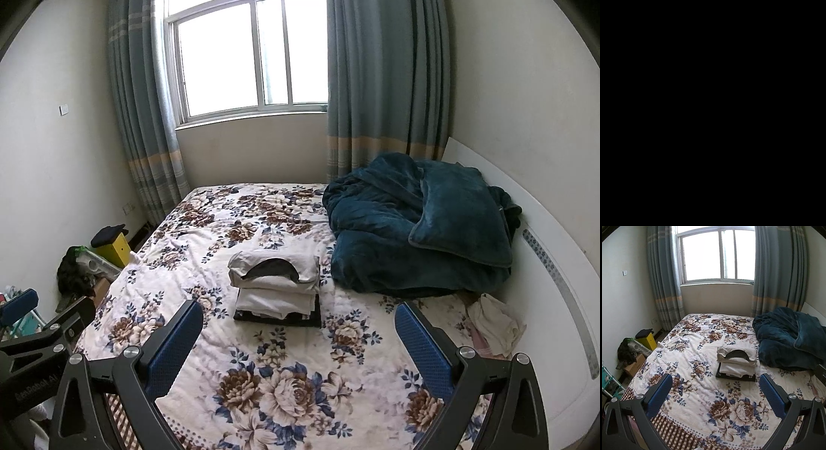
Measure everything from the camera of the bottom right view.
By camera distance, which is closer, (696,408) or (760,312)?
(696,408)

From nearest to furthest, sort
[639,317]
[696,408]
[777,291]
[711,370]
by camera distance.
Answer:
[696,408] → [711,370] → [777,291] → [639,317]

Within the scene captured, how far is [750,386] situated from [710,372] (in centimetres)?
33.5

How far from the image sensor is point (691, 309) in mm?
2091

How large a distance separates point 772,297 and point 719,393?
1.66 meters

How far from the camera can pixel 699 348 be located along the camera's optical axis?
1.04 m

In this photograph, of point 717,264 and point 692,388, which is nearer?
point 692,388

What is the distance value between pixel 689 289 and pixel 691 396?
185.2 cm

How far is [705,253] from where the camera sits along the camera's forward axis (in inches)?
62.67

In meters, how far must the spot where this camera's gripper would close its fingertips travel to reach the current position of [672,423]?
0.65

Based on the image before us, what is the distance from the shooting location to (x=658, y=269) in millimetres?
1572

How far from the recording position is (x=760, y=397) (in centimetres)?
60.9

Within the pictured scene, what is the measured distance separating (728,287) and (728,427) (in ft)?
6.19

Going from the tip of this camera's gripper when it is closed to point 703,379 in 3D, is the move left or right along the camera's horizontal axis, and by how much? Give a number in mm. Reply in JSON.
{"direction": "left", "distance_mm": 83}

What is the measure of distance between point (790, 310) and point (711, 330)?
3.450 ft

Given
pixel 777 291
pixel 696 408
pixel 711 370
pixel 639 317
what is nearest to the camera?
pixel 696 408

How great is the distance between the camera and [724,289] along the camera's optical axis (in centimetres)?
172.3

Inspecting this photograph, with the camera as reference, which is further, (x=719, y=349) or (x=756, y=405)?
(x=719, y=349)

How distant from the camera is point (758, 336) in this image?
1181mm

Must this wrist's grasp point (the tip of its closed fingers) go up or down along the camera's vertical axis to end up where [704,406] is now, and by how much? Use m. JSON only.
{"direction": "down", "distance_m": 0.398}

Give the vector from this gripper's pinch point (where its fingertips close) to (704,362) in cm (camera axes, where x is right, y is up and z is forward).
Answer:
(-8.3, -17.2, 76.4)

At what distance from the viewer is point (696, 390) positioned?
2.187 feet

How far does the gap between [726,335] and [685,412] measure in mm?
971

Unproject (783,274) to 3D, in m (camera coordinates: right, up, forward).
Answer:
(1.136, 1.077, 1.232)

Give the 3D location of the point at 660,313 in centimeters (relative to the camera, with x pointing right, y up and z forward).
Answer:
(-118.9, 55.9, 209.7)

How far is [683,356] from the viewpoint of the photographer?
0.93 meters

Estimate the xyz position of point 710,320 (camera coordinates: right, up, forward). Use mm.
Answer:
(-57, 266, 1600)
